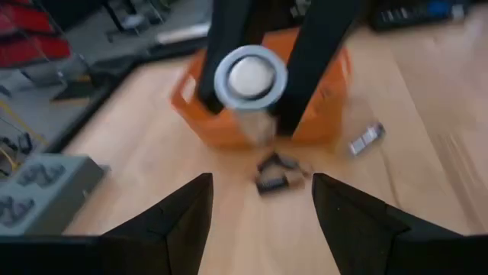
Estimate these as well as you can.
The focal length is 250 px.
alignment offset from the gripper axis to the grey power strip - left by 0.25 metres, down by 0.10 metres
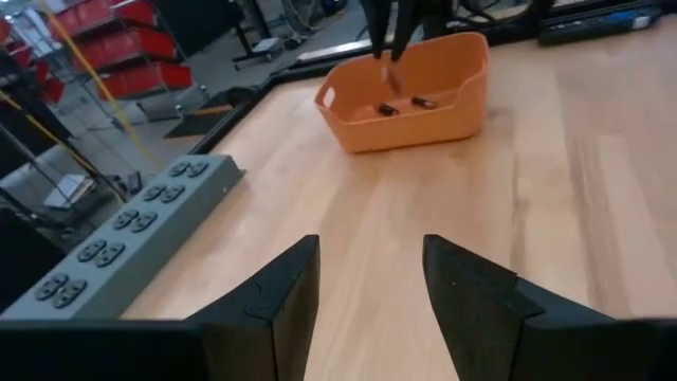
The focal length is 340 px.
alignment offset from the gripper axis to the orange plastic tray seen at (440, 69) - right by 0.12 metres, up by 0.06 metres
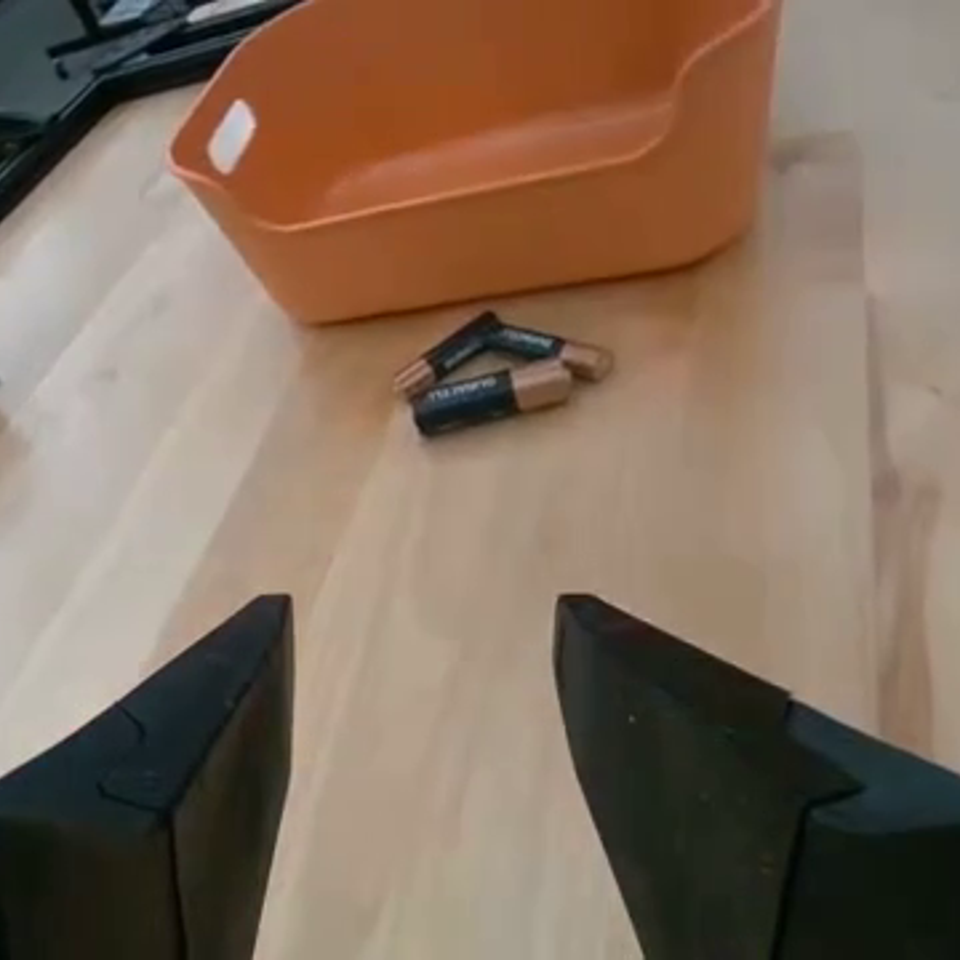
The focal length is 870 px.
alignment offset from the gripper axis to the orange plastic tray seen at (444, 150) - right by 0.03 metres, up by 0.07 metres
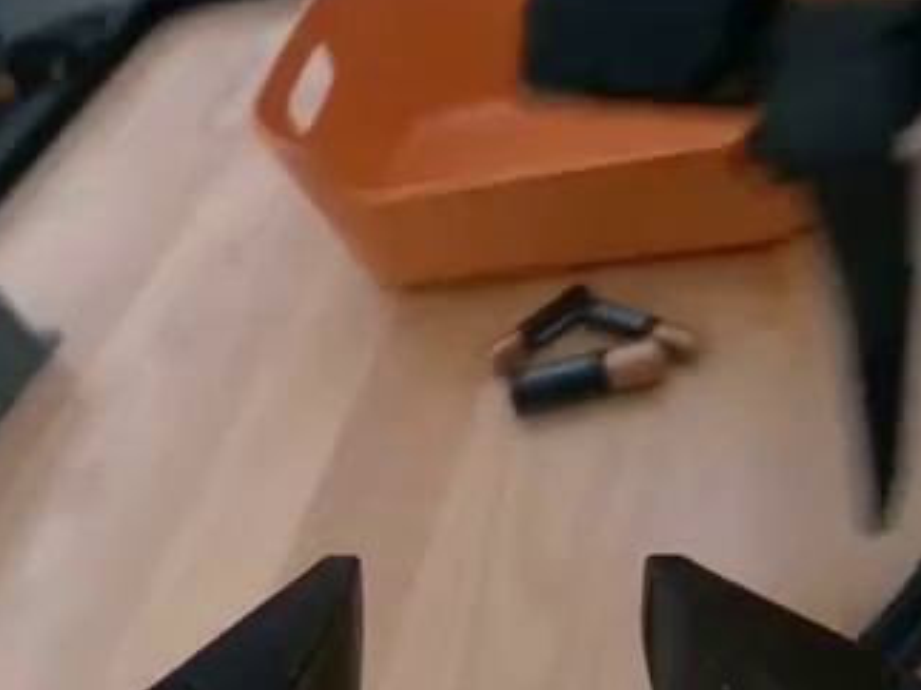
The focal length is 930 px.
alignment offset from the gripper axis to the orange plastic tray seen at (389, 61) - left by 0.03 metres, up by 0.07 metres
